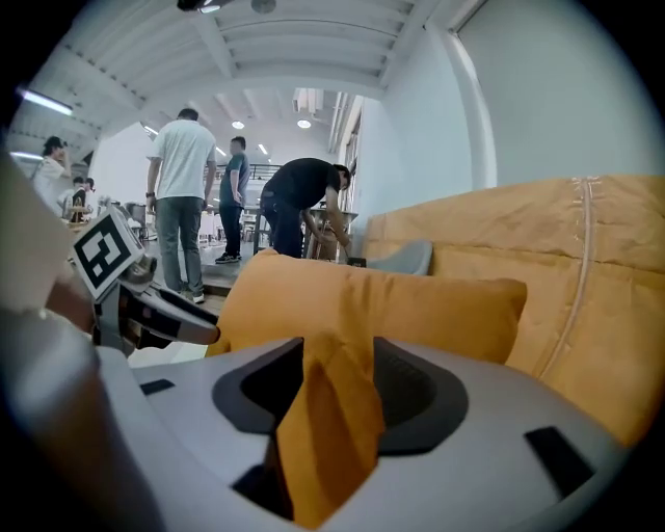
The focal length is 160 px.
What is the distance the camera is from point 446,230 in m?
0.617

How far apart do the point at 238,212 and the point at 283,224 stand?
104.3 cm

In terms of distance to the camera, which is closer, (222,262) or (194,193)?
(194,193)

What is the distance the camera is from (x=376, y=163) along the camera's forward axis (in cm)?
165.7

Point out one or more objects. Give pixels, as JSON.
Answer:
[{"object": "cushion", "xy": [383, 301]}]

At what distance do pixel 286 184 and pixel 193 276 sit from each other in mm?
1147

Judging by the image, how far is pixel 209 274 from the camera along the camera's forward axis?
1.410m

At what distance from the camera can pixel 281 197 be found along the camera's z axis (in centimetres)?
103.7

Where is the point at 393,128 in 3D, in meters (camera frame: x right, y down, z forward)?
(0.584, -1.317, 1.214)

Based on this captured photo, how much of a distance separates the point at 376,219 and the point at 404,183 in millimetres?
440

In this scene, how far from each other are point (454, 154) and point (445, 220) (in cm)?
35.7

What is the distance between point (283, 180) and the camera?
102.6cm

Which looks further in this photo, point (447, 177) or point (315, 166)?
point (315, 166)

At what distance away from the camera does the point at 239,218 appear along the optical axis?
1692 mm

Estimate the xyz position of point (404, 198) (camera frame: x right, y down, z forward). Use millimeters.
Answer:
(515, -459, 1043)

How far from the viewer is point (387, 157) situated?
4.493ft

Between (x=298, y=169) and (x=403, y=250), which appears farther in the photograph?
(x=298, y=169)

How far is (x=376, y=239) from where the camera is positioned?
138.0cm
